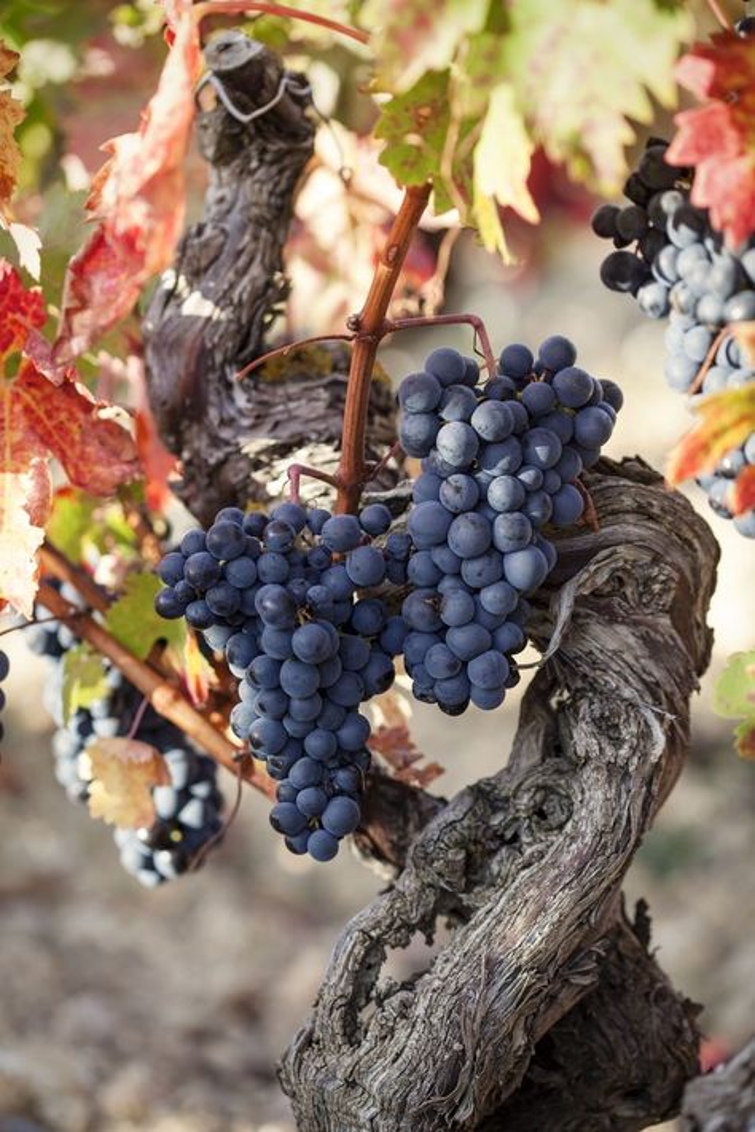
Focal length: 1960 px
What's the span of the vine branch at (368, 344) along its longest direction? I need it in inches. Approx. 4.5 in
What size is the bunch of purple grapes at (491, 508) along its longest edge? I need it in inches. Approx. 4.8 in
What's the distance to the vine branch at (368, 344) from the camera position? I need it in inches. Approx. 26.6 in
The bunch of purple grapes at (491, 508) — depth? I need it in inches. Approx. 25.2 in
